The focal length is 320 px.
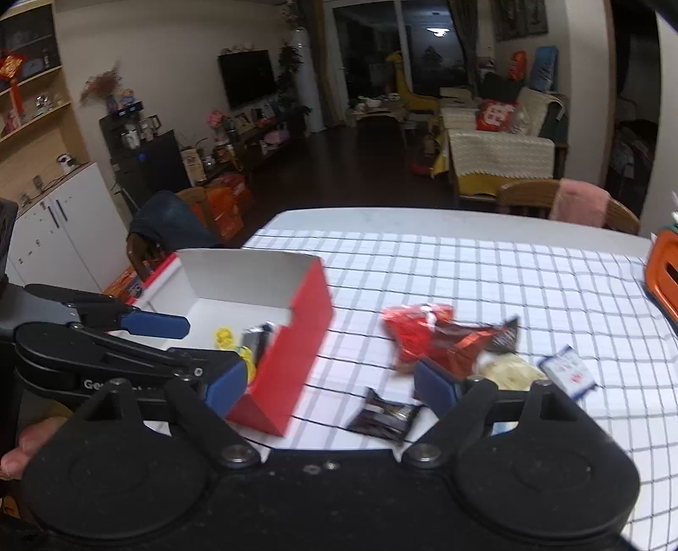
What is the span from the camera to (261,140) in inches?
130.29

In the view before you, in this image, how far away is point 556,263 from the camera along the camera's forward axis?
468 millimetres

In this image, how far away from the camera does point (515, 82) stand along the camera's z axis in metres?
2.121

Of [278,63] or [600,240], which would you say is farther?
[278,63]

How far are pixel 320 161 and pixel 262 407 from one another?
10.859 ft

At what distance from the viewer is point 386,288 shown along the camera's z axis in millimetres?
501

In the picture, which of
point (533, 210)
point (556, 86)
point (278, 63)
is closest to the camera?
point (533, 210)

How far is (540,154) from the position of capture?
1501mm

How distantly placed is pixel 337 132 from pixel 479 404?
185.18 inches

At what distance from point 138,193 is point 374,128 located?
295.6cm

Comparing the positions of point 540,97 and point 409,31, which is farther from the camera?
point 409,31

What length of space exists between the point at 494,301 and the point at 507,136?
1694 millimetres

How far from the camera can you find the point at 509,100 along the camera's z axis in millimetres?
2301

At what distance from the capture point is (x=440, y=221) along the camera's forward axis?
0.627 metres

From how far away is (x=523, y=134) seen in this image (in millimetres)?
1596

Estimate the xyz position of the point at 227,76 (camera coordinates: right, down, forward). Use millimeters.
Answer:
(-1173, -2405, 2829)

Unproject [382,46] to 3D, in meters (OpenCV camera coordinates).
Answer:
(0.760, -3.631, 3.651)

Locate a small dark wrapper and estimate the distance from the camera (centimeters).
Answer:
(384, 418), 31.0 centimeters
